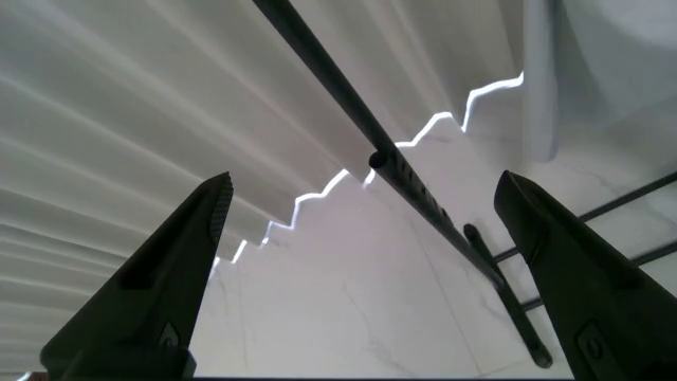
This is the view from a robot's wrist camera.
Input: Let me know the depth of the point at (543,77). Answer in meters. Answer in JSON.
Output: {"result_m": 0.555}
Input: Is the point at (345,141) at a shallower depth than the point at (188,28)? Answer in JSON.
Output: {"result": false}
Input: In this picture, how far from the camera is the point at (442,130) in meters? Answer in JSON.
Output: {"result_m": 1.266}
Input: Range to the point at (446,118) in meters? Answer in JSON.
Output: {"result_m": 1.251}
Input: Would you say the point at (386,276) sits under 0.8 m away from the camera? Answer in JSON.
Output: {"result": false}
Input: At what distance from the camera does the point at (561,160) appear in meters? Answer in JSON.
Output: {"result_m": 0.993}
